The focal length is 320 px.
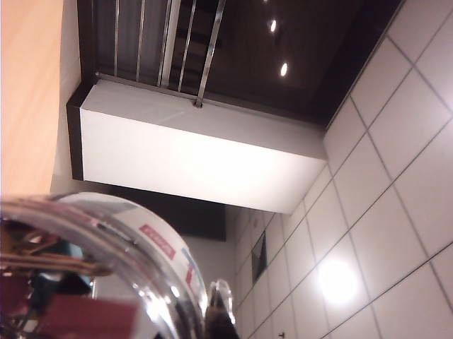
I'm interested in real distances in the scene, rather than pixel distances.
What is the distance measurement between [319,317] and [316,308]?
77 millimetres

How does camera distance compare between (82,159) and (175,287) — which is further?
(82,159)

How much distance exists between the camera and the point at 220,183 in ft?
11.076

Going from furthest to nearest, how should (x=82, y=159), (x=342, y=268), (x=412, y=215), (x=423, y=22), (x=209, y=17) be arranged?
1. (x=82, y=159)
2. (x=209, y=17)
3. (x=342, y=268)
4. (x=423, y=22)
5. (x=412, y=215)

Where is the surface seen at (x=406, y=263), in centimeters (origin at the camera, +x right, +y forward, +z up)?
(108.5, 199.5, -58.9)

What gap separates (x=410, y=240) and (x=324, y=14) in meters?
2.010

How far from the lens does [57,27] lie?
462mm

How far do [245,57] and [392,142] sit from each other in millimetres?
1563

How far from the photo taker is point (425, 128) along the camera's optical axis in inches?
80.97

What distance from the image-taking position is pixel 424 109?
6.870 ft

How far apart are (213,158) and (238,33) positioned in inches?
46.46

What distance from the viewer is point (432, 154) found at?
77.55 inches

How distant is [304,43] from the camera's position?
3025 millimetres

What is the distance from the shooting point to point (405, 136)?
2.210m

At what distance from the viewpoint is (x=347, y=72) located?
3.101m

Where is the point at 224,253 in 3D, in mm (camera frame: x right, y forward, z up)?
(-112, 5442, -1446)

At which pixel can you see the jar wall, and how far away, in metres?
(107, 268), 0.088 metres

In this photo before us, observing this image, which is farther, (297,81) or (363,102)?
(297,81)
